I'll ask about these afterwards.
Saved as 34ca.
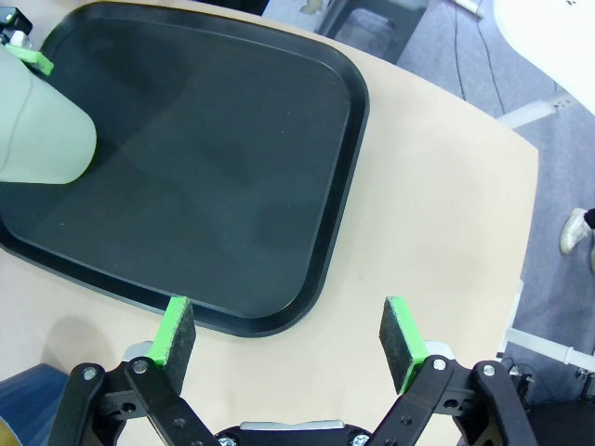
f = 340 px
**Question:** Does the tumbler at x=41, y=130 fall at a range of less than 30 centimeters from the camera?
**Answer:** yes

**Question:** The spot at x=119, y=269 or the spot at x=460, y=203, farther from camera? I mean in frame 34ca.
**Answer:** spot at x=460, y=203

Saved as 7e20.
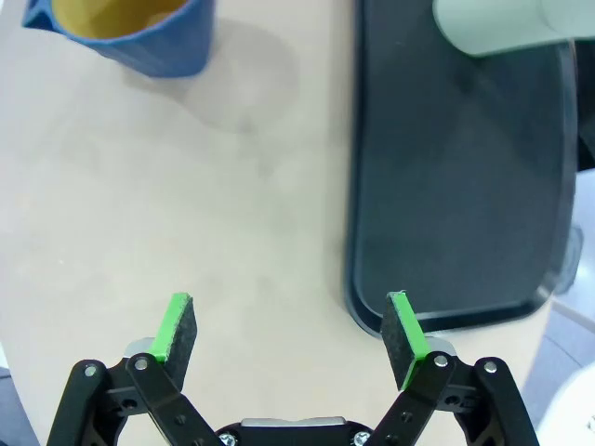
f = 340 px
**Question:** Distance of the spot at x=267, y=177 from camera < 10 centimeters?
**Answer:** no

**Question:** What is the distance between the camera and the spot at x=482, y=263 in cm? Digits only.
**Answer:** 27.9

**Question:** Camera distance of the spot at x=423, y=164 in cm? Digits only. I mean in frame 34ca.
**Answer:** 30.5

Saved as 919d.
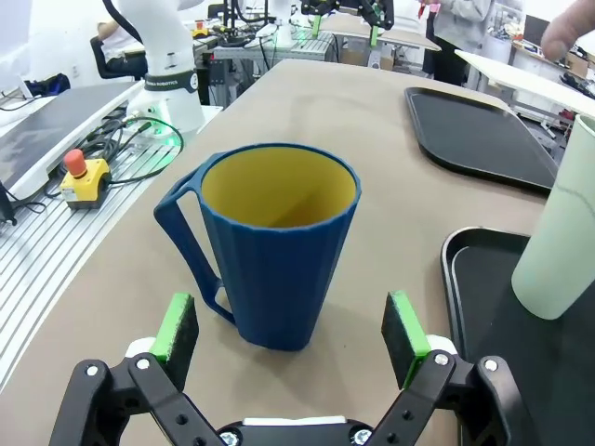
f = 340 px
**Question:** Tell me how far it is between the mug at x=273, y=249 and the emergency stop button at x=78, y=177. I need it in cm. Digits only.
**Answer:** 53.2

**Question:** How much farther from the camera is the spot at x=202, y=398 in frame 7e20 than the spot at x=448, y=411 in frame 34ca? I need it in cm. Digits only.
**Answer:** 17.1

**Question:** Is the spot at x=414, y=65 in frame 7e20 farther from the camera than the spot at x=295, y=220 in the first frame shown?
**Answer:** no

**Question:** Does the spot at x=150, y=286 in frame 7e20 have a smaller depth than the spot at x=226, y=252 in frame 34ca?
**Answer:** yes

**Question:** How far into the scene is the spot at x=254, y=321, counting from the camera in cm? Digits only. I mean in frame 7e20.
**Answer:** 25.5

